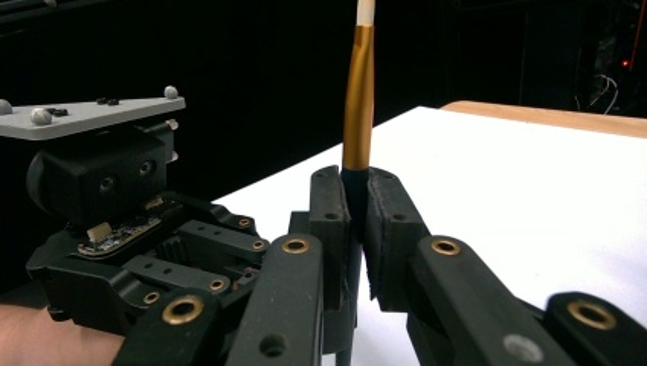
Operator: Is the spot at pixel 348,168 at less than 0.2 m from the camera?
Robot: Yes.
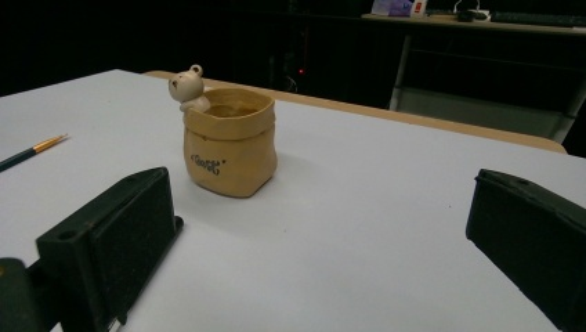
Operator: Is the spot at pixel 336,307 at less than 0.082 m from the camera?
Robot: No.
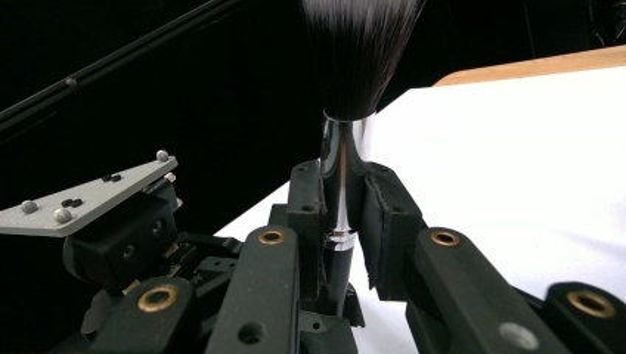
Operator: Is the spot at pixel 616,252 at less than 0.33 m from the camera?
Robot: Yes.
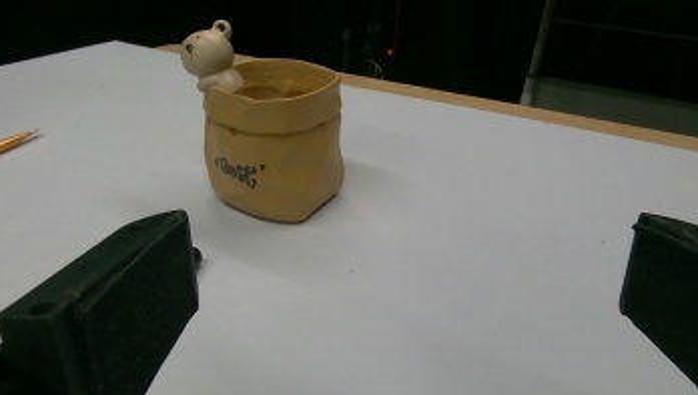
Operator: Is the spot at pixel 464,377 at less than 0.1 m from the camera?
Robot: No.
